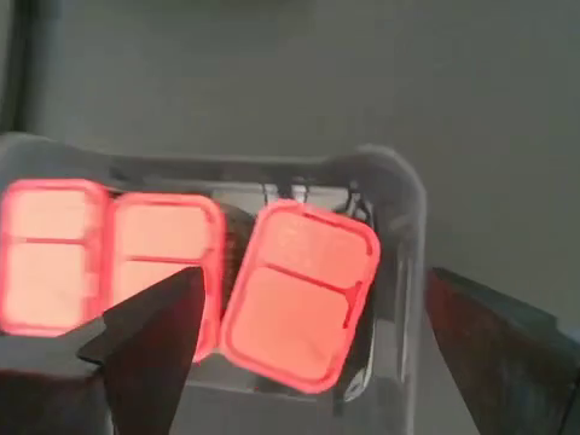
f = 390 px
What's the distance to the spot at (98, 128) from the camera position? 0.254 m
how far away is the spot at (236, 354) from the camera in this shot 0.145 m
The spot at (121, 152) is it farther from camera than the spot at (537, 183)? yes
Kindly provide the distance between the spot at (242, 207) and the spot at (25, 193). 0.112 m
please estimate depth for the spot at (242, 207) 0.237 m
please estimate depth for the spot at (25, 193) 0.160 m
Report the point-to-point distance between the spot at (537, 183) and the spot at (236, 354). 0.183 m
